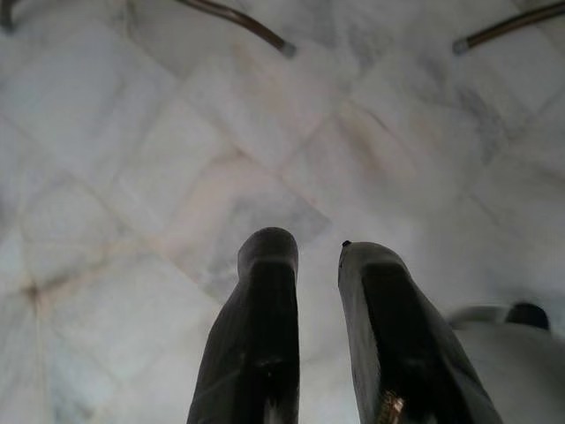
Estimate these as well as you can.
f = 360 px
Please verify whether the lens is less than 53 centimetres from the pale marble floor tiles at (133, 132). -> no
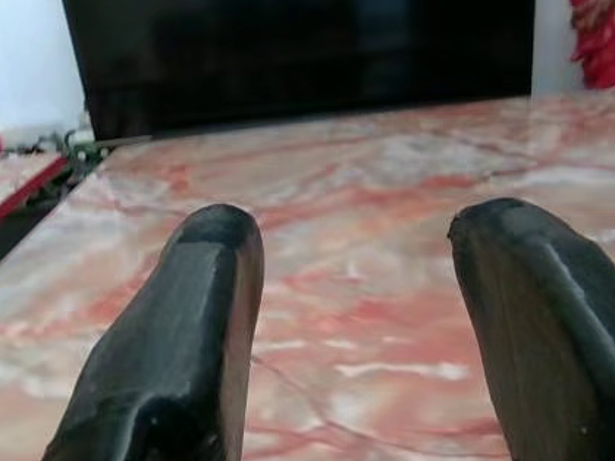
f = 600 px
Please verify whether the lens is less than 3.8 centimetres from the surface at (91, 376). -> no
